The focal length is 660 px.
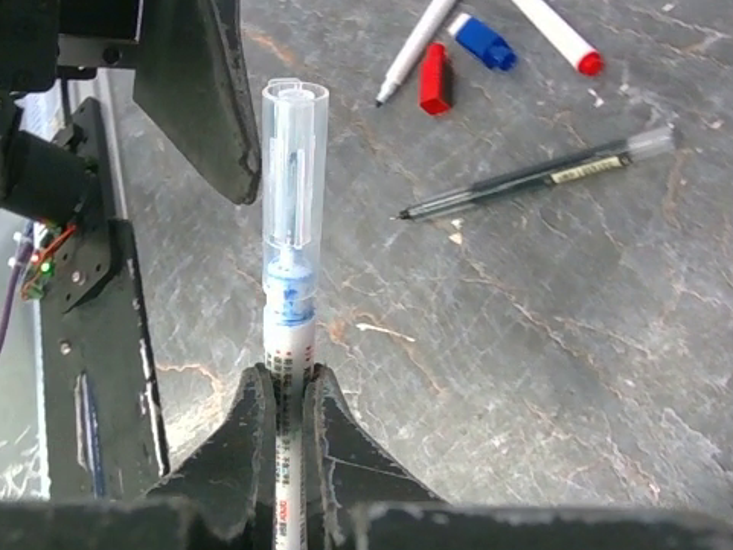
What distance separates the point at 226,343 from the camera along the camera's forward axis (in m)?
0.370

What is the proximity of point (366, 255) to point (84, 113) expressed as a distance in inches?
14.11

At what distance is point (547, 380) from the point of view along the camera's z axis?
0.255 m

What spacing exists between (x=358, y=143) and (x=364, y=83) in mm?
37

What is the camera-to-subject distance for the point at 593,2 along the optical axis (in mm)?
297

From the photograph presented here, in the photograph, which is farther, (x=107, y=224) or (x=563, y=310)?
(x=107, y=224)

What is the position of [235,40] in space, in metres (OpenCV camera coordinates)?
(-0.034, -0.059, 0.167)

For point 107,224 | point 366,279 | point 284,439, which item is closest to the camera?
point 284,439

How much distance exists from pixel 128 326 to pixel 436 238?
0.235 m

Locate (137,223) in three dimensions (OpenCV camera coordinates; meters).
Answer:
(-0.167, -0.038, 0.469)

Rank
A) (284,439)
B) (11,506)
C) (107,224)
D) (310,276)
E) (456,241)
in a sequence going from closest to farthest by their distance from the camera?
(11,506) → (284,439) → (310,276) → (456,241) → (107,224)

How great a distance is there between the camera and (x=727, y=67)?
254mm

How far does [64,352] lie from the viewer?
46.3 centimetres

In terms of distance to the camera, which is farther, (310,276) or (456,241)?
(456,241)

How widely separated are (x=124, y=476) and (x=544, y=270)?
0.279 metres

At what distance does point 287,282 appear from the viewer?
0.128 metres

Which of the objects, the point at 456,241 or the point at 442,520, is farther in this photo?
the point at 456,241

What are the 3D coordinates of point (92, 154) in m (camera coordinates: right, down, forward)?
(-0.224, -0.098, 0.521)

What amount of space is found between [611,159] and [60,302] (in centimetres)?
40.2

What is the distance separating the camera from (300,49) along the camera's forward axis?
0.413 m

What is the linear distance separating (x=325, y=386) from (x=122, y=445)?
1.038 ft

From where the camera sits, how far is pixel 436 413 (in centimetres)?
27.8

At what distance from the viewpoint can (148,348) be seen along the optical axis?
0.417m
